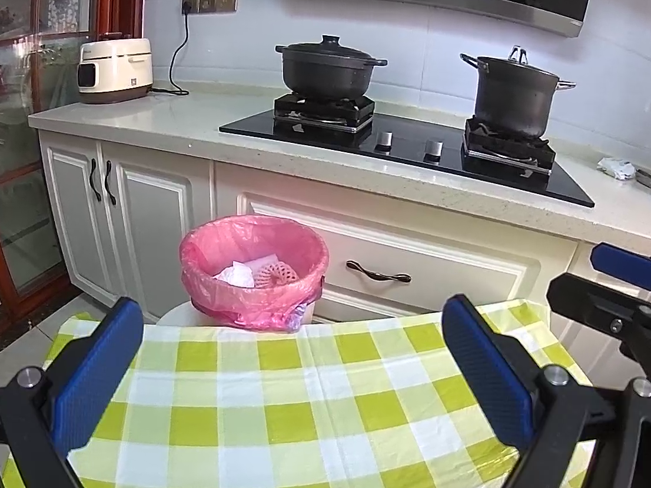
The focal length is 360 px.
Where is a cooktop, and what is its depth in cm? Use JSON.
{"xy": [436, 147], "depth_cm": 64.2}
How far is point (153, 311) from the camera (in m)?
1.056
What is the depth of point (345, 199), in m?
0.655
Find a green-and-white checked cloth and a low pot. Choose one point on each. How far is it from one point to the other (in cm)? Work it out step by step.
Green-and-white checked cloth: pixel (328, 450), depth ≈ 33.3 cm
Low pot: pixel (325, 70), depth ≈ 78.5 cm
Gap across the image ≈ 57.1 cm
Depth gap = 78.5 - 33.3 = 45.2 cm
Total distance = √(gap across the image² + depth gap²) = √(57.1² + 45.2²) = 72.8 cm
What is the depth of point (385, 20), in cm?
102.1
